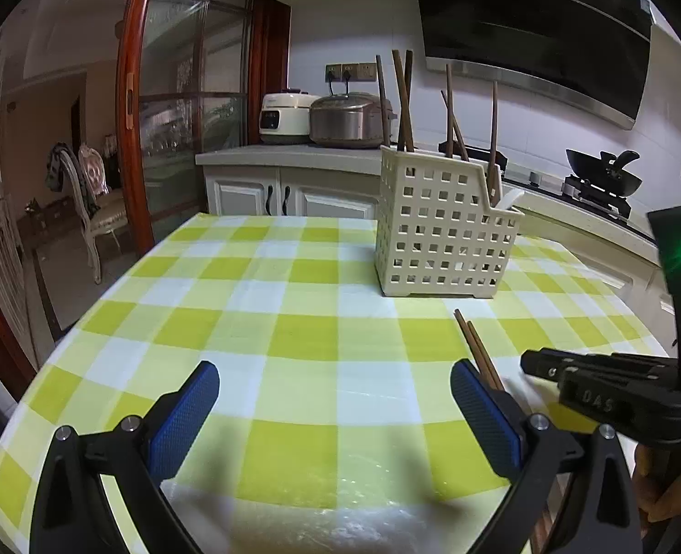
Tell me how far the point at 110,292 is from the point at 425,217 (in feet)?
1.245

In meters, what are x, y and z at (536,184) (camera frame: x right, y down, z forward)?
(0.501, -0.239, 0.566)

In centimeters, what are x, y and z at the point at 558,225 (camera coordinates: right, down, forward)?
(49.7, -12.1, 49.8)

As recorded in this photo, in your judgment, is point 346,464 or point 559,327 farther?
point 559,327

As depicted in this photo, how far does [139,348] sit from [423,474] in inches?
9.75

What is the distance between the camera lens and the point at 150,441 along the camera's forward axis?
5.8 centimetres

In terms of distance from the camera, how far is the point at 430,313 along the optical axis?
27.4 centimetres

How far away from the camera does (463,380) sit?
0.331 ft

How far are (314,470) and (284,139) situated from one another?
1.131 m

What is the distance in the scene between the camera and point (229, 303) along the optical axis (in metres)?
0.274

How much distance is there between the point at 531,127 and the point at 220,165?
1.216 meters

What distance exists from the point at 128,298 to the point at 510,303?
0.456 metres

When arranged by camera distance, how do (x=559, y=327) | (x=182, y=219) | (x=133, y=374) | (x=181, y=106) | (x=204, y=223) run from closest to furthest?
1. (x=133, y=374)
2. (x=559, y=327)
3. (x=204, y=223)
4. (x=181, y=106)
5. (x=182, y=219)

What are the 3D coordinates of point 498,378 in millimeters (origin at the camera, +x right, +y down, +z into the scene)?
(130, 82, 194)

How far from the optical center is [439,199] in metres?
0.241

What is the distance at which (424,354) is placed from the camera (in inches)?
8.80

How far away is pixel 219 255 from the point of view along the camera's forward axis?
0.367 m

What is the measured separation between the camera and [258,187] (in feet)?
2.837

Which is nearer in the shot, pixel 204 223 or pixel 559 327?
pixel 559 327

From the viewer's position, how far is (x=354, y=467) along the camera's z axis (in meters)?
0.139

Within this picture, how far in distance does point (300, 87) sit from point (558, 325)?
4.809 ft

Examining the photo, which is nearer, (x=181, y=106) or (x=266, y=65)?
(x=181, y=106)

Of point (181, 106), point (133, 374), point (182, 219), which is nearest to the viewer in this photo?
point (133, 374)
